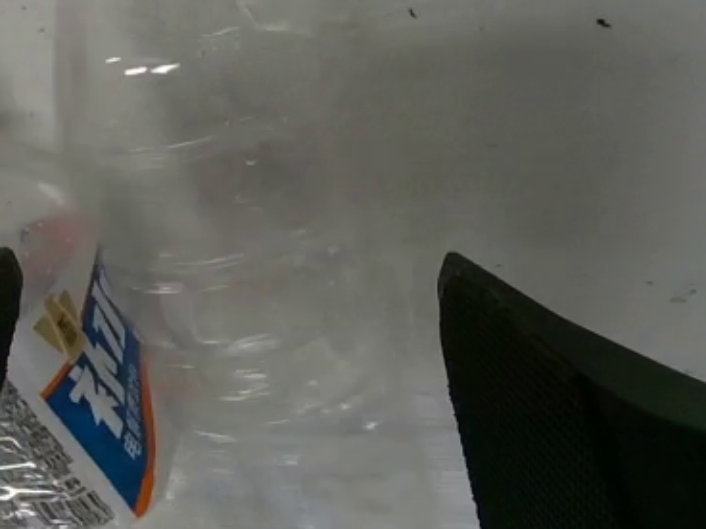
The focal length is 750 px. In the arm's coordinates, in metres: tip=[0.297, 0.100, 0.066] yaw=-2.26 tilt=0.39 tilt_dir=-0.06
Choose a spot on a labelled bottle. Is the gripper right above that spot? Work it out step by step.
Labelled bottle: at (202, 33)
Where the gripper would land: (287, 134)
Error right in the picture ≈ -0.021 m
Error up in the picture ≈ 0.025 m
Picture right, in the arm's axes = (cos(yaw), sin(yaw)) = (cos(-2.26), sin(-2.26)) = (-0.636, -0.772)
Picture up, in the arm's axes = (-sin(yaw), cos(yaw)) = (0.772, -0.636)
Move = error right × picture right + error up × picture up = -0.021 × (-0.636, -0.772) + 0.025 × (0.772, -0.636) = (0.033, 0.000) m
Goal = tip + move = (0.297, 0.100) + (0.033, 0.000) = (0.330, 0.100) m
Distance to move = √(0.033² + 0.000²) = 0.033 m
Lined up (within 0.02 m)? 0.033 ≥ 0.02, so no
